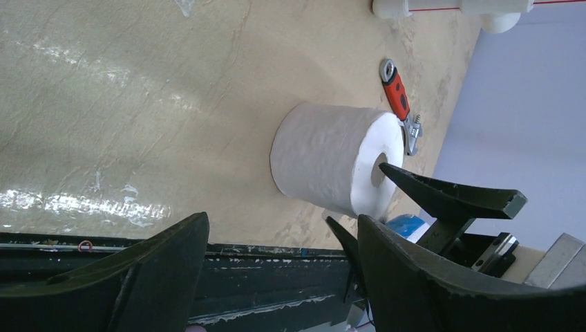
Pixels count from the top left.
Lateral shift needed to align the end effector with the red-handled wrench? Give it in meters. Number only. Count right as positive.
+0.160
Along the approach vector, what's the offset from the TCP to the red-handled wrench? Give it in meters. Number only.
0.329
